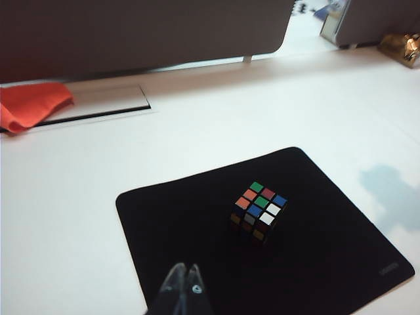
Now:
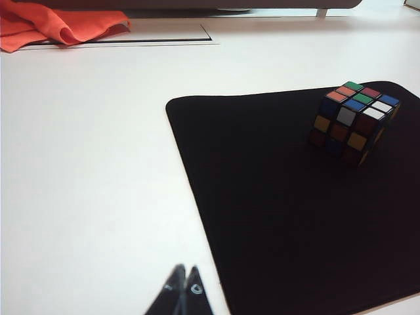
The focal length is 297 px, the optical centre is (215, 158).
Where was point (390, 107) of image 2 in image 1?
[279, 209]
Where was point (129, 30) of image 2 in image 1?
[74, 103]
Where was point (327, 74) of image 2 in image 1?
[248, 142]
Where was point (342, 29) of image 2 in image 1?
[265, 78]
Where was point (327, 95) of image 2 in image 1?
[236, 203]
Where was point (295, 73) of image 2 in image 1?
[222, 144]
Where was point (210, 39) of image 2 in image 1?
[149, 106]
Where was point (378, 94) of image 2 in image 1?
[273, 194]
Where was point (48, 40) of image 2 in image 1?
out of view
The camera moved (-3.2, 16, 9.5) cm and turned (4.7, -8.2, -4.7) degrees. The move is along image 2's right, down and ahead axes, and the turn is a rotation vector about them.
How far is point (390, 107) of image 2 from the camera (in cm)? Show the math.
Same point in image 1: (279, 209)
Lens distortion: small
Corrected for the turn = (279, 209) rotated by (-4.7, 8.2, 4.7) degrees = (321, 244)
Parallax in y = 244 - 107 = 137 px
Pixels from centre = 244 - 158 = 86 px
Depth = (focal length · move down - pixels from centre · move ahead) / parallax = (297 · 16 - 86 · 9.5) / 137 = (4752 - 817) / 137 = 3935 / 137 = 28.7 cm
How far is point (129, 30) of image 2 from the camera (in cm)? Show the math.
Same point in image 1: (74, 103)
Lens distortion: small
Corrected for the turn = (74, 103) rotated by (-4.7, 8.2, 4.7) degrees = (128, 121)
Parallax in y = 121 - 30 = 91 px
Pixels from centre = 121 - 158 = -37 px
Depth = (focal length · move down - pixels from centre · move ahead) / parallax = (297 · 16 - (-37) · 9.5) / 91 = (4752 - (-351.5)) / 91 = 5103.5 / 91 = 56.1 cm
